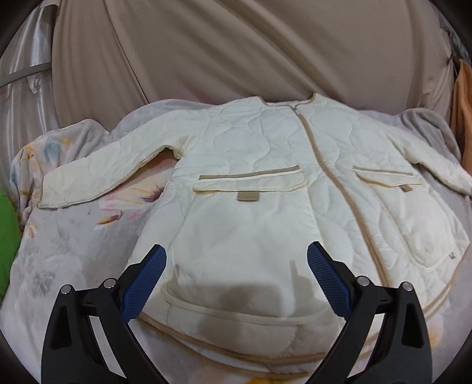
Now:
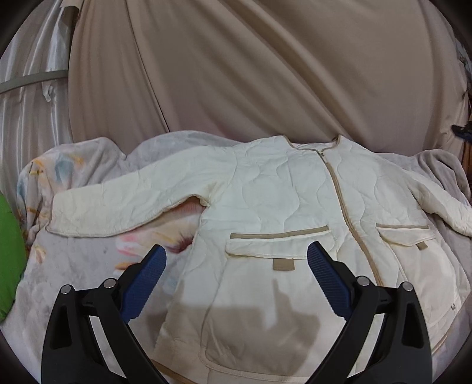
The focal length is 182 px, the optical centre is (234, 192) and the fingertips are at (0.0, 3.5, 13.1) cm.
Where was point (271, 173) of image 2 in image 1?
[242, 126]
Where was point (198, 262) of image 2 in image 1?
[167, 200]
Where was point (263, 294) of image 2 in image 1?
[227, 222]
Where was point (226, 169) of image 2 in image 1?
[199, 125]
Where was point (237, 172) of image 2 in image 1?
[210, 127]
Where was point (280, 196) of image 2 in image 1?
[250, 143]
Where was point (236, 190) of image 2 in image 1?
[208, 141]
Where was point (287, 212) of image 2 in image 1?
[256, 155]
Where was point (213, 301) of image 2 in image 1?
[178, 232]
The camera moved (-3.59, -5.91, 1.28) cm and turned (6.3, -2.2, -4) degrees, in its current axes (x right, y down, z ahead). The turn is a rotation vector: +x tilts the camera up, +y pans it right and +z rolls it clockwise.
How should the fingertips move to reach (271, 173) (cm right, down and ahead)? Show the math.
In image 1: (242, 126)
Lens distortion: too large to triangulate
Estimated depth ≈ 37.0 cm
Right of the camera = (x - centre x) · depth / focal length = (271 - 234) · 37.0 / 182 = 7.5 cm
Down from the camera = (y - centre y) · depth / focal length = (173 - 192) · 37.0 / 182 = -3.9 cm
Offset = (right, down, depth) - fingertips = (7.5, -3.9, 37.0) - (0.0, 3.5, 13.1) = (7.5, -7.4, 23.9) cm
Between the fingers? no
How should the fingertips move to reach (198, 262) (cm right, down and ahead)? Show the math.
In image 1: (167, 200)
Lens distortion: too large to triangulate
Estimated depth ≈ 22.1 cm
Right of the camera ≈ -4.6 cm
Down from the camera ≈ 9.0 cm
Offset = (right, down, depth) - fingertips = (-4.6, 9.0, 22.1) - (0.0, 3.5, 13.1) = (-4.6, 5.5, 9.0) cm
Between the fingers? no
